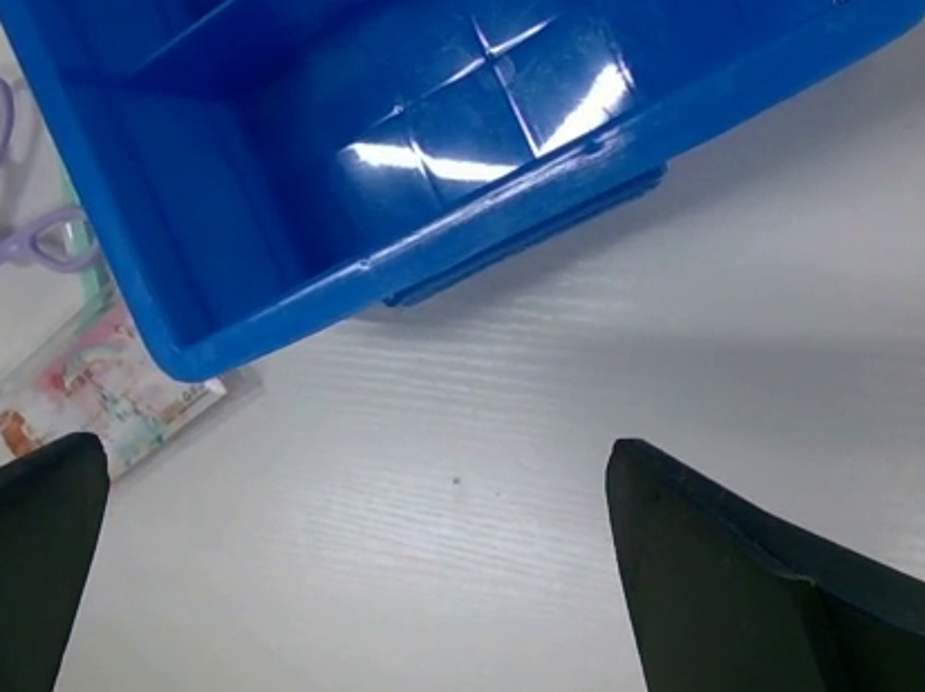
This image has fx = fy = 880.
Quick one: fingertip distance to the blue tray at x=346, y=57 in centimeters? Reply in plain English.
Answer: I'd put it at 17.8 centimetres.
